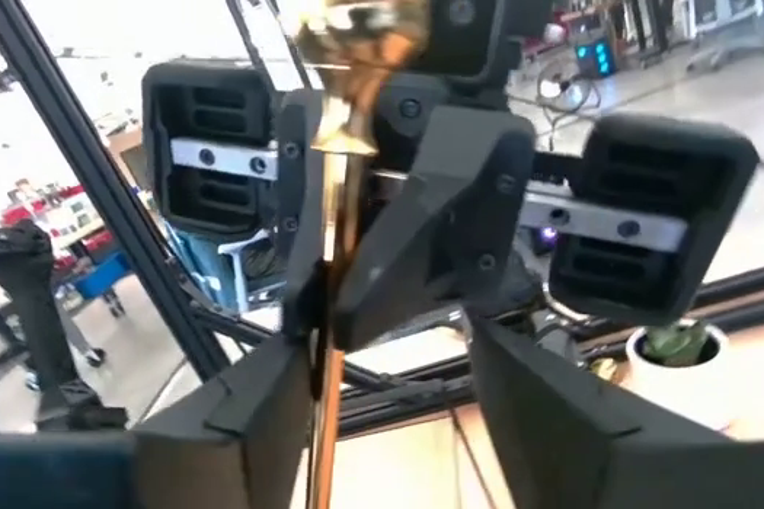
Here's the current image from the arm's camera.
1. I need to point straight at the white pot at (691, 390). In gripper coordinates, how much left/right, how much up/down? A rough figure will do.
Aligning the claw with the white pot at (691, 390) in the tool frame takes 28 centimetres right and 19 centimetres down.
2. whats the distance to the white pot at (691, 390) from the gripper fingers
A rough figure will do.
Straight-line range from the fingertips to the white pot: 42 centimetres.
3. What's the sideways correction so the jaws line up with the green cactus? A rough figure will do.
The left/right displacement of the green cactus relative to the tool tip is 28 centimetres right.
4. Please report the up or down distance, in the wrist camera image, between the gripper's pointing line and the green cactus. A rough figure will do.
Measured in the wrist cam image, the green cactus's vertical distance from the end effector's aim line is 16 centimetres down.
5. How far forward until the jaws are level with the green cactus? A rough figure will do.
Looking down the gripper's axis, the fingertips are behind the green cactus by 27 centimetres.
